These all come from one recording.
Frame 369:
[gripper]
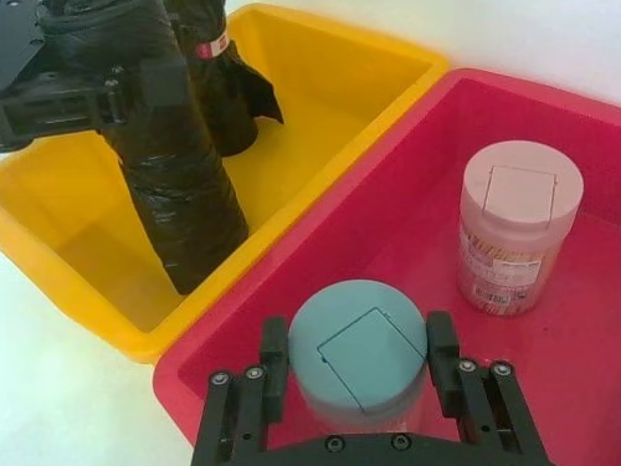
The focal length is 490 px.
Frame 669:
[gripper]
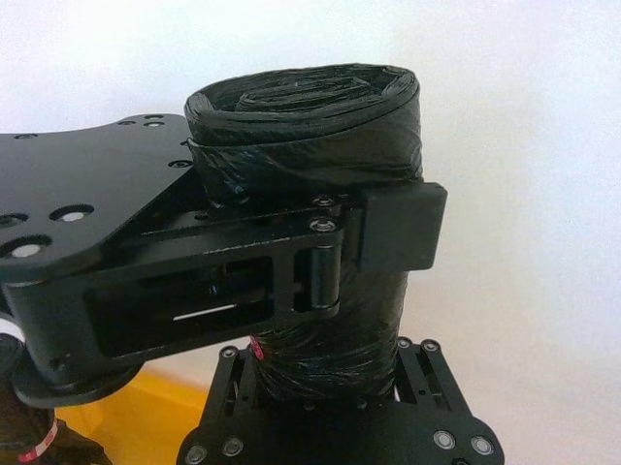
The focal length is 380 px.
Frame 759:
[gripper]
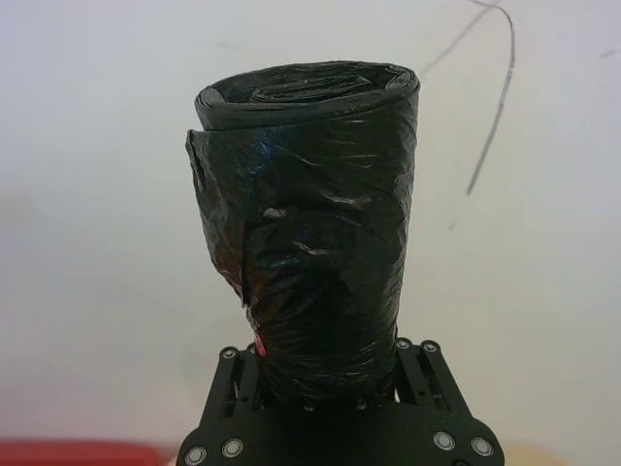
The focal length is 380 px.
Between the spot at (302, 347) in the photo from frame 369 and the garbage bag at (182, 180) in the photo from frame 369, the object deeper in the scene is the garbage bag at (182, 180) in the photo from frame 369.
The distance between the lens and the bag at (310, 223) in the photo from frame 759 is 8.3 cm.
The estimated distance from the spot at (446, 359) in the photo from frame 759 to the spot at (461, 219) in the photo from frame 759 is 11.3 cm.
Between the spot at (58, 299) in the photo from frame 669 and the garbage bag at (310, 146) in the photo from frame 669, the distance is 5.0 cm.
